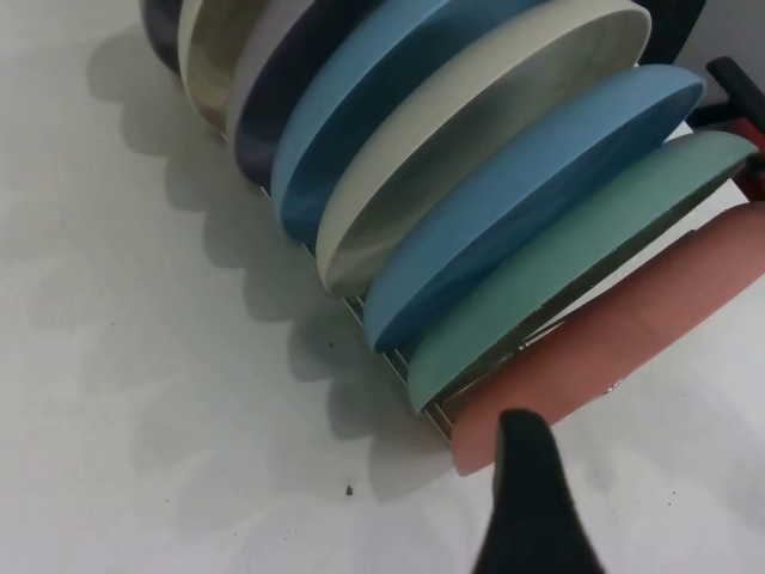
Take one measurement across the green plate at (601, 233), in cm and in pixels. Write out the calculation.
Real size ≈ 16.6 cm
Opposite edges: (409, 386), (726, 134)
Size in pixels = √((726 − 409)² + (386 − 134)²) = 405 px
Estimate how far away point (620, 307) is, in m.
0.299
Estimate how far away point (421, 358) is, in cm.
32.1
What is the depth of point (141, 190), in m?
0.385
